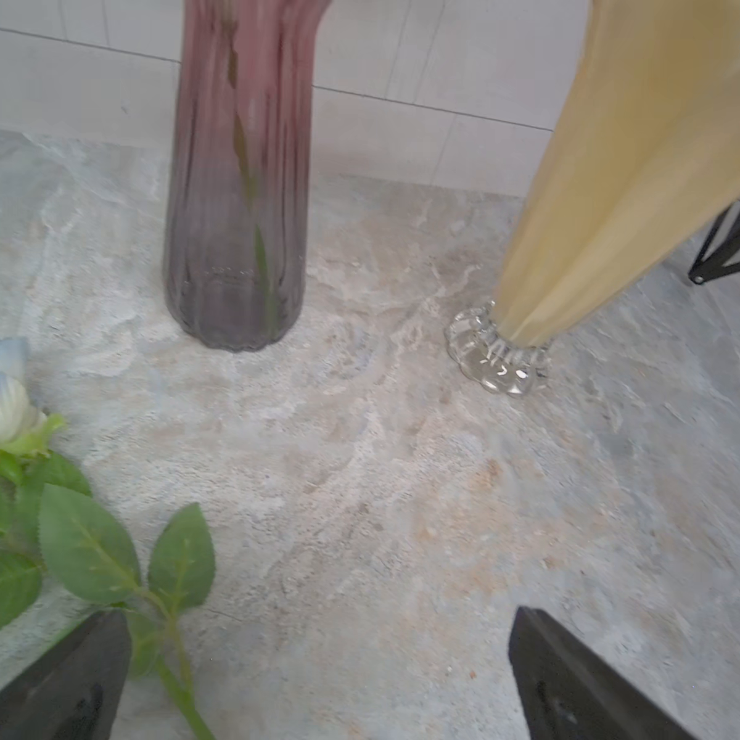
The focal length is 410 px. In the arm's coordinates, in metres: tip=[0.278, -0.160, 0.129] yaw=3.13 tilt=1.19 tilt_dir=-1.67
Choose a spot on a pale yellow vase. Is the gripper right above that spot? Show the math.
Pale yellow vase: pixel (644, 161)
Spot straight below the gripper: (267, 691)
Offset right in the picture: about 0.145 m
Offset up in the picture: about 0.178 m
Picture right, in the arm's axes = (cos(yaw), sin(yaw)) = (cos(3.13), sin(3.13)) = (-1.000, 0.012)
Picture up, in the arm's axes = (-sin(yaw), cos(yaw)) = (-0.012, -1.000)
Move = offset right * picture right + offset up * picture up = 0.145 * (-1.000, 0.012) + 0.178 * (-0.012, -1.000) = (-0.147, -0.176) m
Goal = tip + move = (0.278, -0.160) + (-0.147, -0.176) = (0.131, -0.336) m
Distance to move = sqrt((-0.147)^2 + (-0.176)^2) = 0.229 m
Lined up (within 0.02 m)? 0.229 >= 0.02, so no
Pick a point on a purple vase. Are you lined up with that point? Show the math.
Purple vase: pixel (236, 223)
Spot straight below the gripper: (267, 691)
Offset right in the picture: about -0.043 m
Offset up in the picture: about 0.200 m
Picture right, in the arm's axes = (cos(yaw), sin(yaw)) = (cos(3.13), sin(3.13)) = (-1.000, 0.012)
Picture up, in the arm's axes = (-sin(yaw), cos(yaw)) = (-0.012, -1.000)
Move = offset right * picture right + offset up * picture up = -0.043 * (-1.000, 0.012) + 0.200 * (-0.012, -1.000) = (0.041, -0.201) m
Goal = tip + move = (0.278, -0.160) + (0.041, -0.201) = (0.319, -0.361) m
Distance to move = sqrt(0.041^2 + (-0.201)^2) = 0.205 m
Lined up (within 0.02 m)? 0.205 >= 0.02, so no
